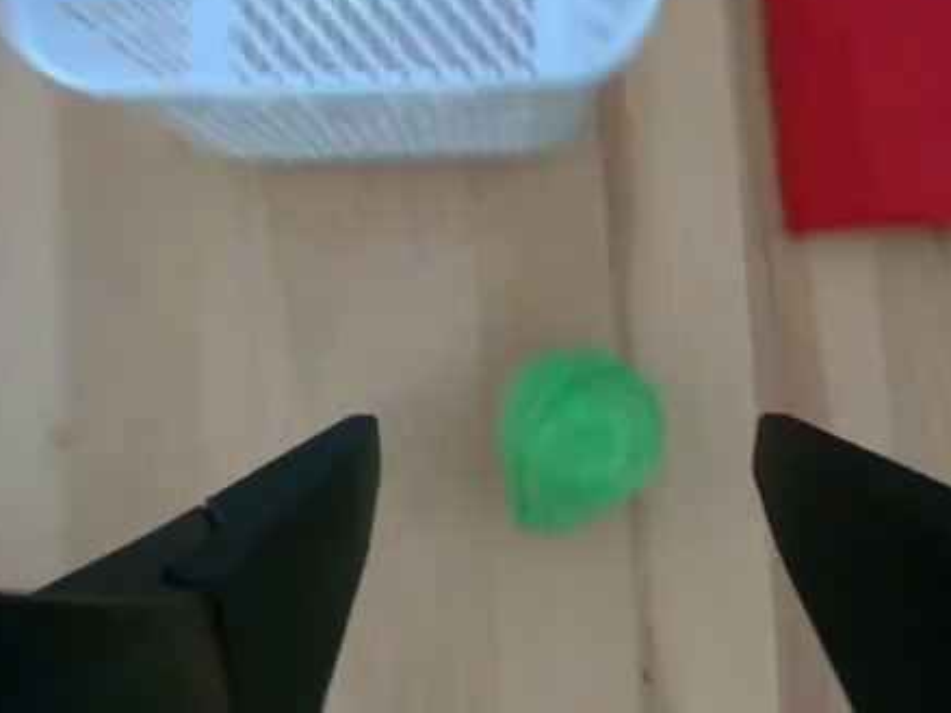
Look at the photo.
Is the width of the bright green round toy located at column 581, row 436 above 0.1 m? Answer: no
